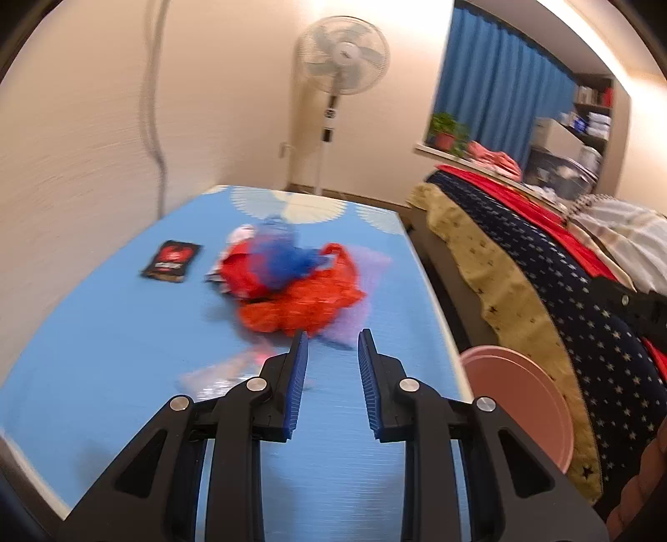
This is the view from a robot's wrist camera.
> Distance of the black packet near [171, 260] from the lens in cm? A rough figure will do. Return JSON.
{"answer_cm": 30}
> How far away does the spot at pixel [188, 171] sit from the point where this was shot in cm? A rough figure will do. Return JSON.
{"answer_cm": 43}
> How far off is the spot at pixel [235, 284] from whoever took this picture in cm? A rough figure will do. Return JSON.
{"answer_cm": 26}
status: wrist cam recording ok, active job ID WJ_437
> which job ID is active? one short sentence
The active job ID is WJ_437.
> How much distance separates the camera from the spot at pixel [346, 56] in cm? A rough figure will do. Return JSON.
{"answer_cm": 85}
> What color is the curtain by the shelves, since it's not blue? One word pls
Blue
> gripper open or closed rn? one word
Open
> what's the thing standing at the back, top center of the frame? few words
a white pedestal fan
